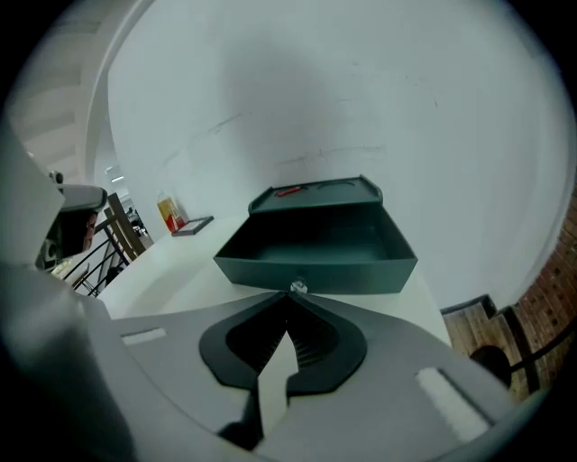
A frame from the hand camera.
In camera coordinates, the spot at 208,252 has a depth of twelve inches.
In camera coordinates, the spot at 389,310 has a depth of five inches.
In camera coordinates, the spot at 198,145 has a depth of fourteen inches.
